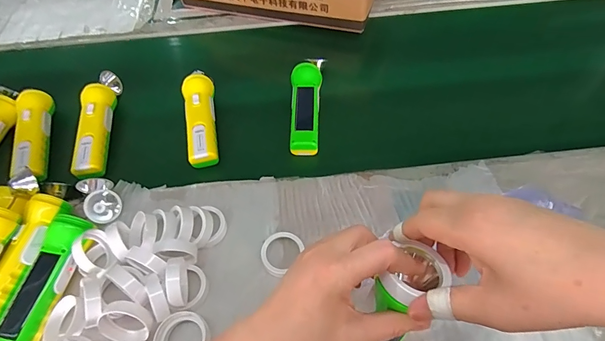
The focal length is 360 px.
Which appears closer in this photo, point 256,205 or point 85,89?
point 256,205

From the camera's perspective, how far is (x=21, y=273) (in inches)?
16.22

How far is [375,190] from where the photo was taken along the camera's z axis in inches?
19.45

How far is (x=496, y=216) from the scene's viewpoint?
21.1 cm

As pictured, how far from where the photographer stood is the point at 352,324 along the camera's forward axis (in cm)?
25.8

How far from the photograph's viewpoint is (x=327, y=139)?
0.706 metres

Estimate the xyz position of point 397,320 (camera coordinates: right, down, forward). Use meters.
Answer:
(0.072, 0.112, 0.271)

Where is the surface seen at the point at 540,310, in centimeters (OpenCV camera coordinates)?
(12.8, 7.5, 19.4)

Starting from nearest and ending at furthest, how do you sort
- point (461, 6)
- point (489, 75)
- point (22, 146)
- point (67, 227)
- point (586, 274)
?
point (586, 274), point (67, 227), point (22, 146), point (489, 75), point (461, 6)

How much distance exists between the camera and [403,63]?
693 millimetres

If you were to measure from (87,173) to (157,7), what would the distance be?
0.415m

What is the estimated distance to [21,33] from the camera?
2.297 feet

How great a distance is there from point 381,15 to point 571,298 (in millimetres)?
636

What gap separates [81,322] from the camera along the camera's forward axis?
14.92 inches

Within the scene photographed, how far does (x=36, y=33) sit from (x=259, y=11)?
1.444 ft

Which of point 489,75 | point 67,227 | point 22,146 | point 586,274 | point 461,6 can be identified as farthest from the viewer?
point 461,6

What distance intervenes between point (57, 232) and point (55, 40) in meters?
0.451

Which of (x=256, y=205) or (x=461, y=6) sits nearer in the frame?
(x=256, y=205)

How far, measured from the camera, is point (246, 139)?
0.798 m

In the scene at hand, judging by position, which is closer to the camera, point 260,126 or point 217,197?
point 217,197

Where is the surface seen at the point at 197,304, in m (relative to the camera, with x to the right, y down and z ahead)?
(-0.121, 0.154, 0.416)

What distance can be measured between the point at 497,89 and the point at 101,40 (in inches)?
28.82

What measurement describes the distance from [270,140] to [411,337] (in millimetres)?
503
